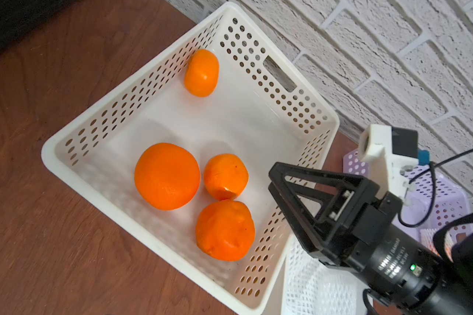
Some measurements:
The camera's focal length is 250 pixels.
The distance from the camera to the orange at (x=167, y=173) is 28.3 centimeters.
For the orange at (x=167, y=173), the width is 7.3 centimeters.
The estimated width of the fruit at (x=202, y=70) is 4.6 centimeters.
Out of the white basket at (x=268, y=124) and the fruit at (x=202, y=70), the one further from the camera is the white basket.
